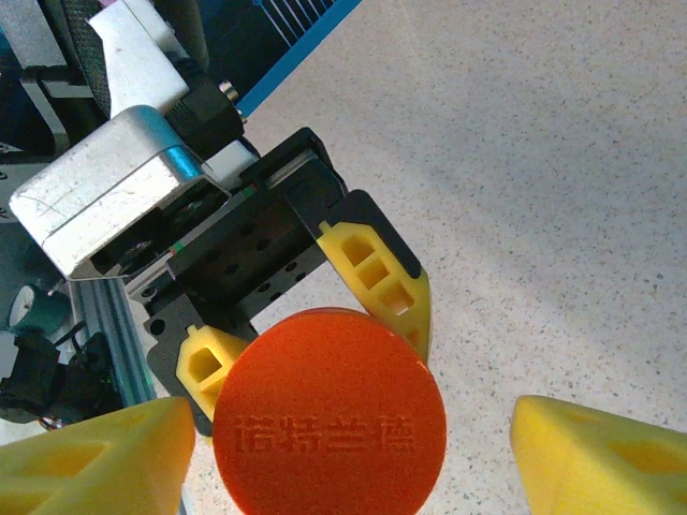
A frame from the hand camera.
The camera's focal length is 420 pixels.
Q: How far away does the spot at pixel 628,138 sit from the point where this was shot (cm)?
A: 37.0 cm.
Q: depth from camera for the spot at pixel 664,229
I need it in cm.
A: 32.5 cm.
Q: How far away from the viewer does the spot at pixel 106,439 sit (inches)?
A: 2.8 in.
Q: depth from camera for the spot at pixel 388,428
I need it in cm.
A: 8.6 cm.
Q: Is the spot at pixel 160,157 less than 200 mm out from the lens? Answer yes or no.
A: Yes.
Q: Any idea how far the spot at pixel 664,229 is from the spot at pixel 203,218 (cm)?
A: 34.6 cm.
